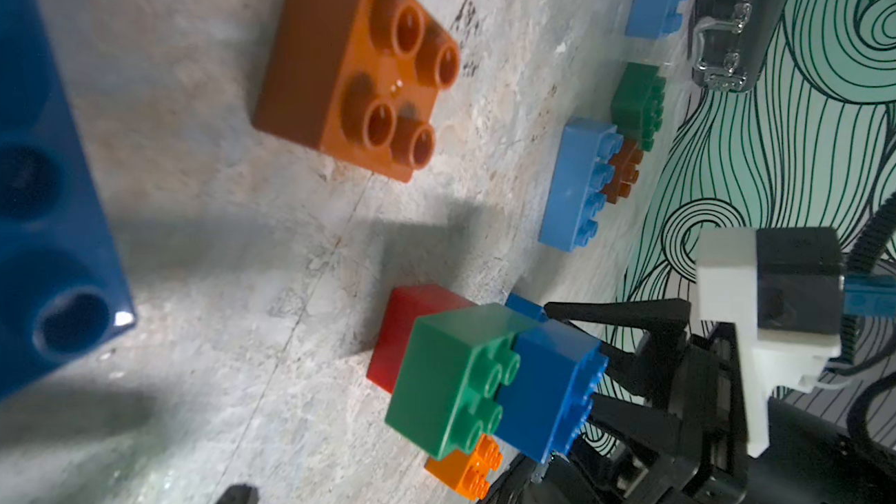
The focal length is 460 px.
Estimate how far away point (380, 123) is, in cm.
8.8
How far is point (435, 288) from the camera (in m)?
0.171
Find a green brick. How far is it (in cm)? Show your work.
Pixel: (460, 360)
Opposite edges: (404, 356), (496, 392)
Size in pixels = sqrt((496 - 404)**2 + (392 - 356)**2) = 99 px
True size ~ 2.7 cm
Depth = focal length * true size / size in pixels = 460 * 2.7 / 99 = 12.5 cm
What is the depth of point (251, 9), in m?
0.084
